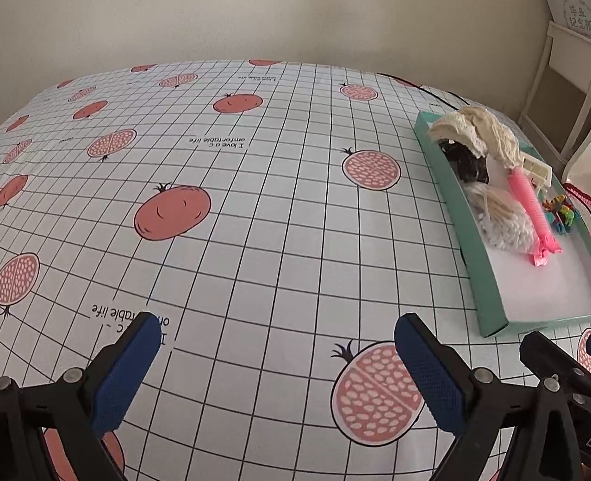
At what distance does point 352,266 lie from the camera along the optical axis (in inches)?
8.23

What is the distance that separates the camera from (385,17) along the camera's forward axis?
17.49 inches

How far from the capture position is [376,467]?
0.122 metres

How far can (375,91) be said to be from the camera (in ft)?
1.396

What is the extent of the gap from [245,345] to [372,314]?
0.286 feet

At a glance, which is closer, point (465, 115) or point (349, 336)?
point (349, 336)

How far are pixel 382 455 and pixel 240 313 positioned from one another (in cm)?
13.0

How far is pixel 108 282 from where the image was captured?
7.20 inches

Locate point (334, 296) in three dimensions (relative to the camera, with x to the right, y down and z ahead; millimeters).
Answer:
(27, 39, 193)

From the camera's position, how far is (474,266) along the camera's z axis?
0.199 meters

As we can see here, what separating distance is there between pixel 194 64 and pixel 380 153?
1.464ft

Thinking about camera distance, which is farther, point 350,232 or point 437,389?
point 350,232

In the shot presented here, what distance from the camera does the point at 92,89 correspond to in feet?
1.465

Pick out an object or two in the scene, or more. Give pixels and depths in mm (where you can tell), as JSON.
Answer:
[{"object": "table", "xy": [203, 203], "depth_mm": 239}, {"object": "teal-rimmed tray", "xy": [457, 203], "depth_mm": 235}, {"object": "cream lace scrunchie", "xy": [481, 132]}, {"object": "pink hair roller clip", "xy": [531, 208]}]

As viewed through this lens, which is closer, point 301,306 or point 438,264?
point 301,306

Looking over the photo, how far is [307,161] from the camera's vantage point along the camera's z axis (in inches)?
11.20

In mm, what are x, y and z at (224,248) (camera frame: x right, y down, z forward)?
(-54, 6, 212)

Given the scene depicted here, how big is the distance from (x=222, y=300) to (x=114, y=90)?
518mm
